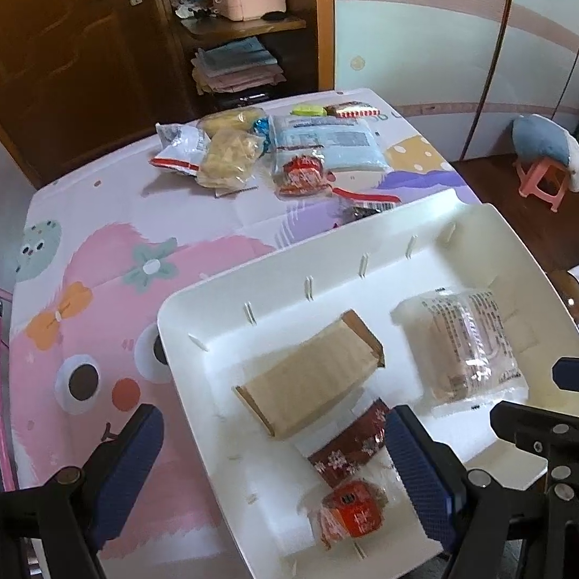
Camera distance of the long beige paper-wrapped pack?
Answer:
27.7 centimeters
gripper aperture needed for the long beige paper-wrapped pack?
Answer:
6.0 centimeters
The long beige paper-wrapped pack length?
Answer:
12.7 centimeters
